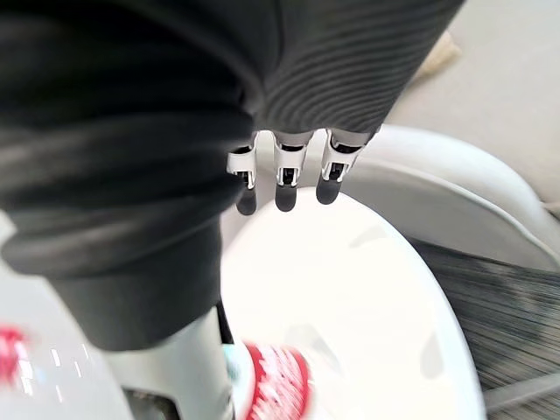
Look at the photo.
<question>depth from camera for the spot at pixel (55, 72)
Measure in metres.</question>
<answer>~0.035 metres</answer>
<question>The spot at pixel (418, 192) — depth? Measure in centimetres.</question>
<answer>~30.3 centimetres</answer>
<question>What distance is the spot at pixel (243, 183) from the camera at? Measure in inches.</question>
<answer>~2.6 inches</answer>
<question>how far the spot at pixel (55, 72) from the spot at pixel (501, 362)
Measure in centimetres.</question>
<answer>~79.0 centimetres</answer>
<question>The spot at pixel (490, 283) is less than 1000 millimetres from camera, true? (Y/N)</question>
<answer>Y</answer>
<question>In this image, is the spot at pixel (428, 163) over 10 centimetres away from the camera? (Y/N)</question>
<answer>Y</answer>
